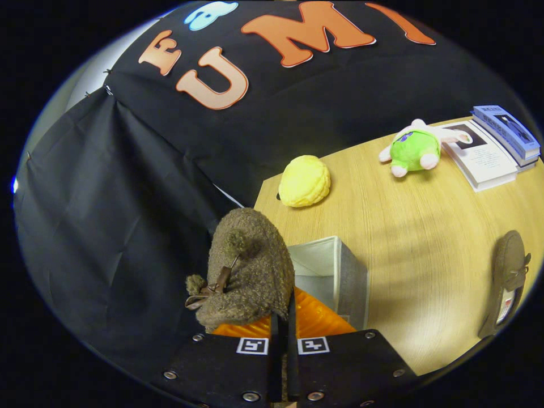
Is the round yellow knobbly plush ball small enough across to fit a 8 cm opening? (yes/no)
no
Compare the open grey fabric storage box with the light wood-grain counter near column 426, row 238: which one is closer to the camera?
the open grey fabric storage box
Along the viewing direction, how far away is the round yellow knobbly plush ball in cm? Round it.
~50 cm
